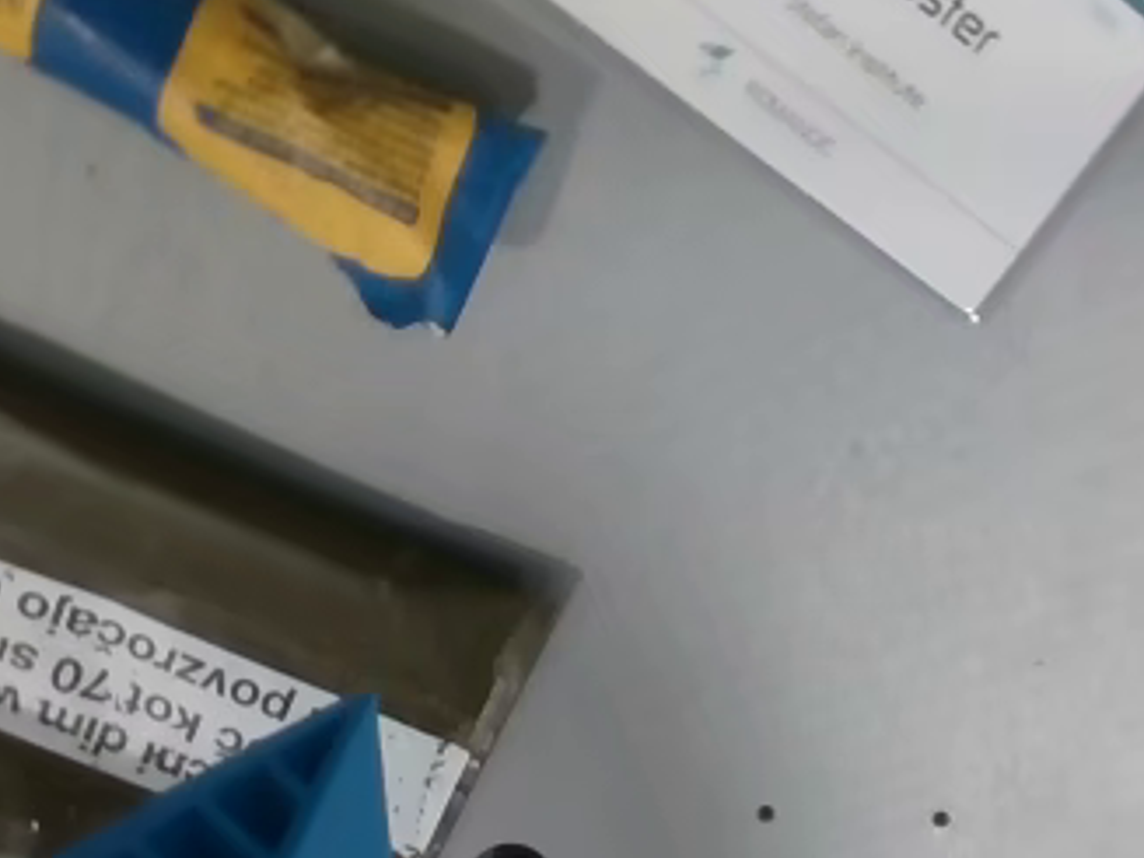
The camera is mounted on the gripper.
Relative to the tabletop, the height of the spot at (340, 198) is 3.0 centimetres.
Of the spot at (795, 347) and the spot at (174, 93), the spot at (795, 347) is lower.
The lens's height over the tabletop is 38.5 centimetres.
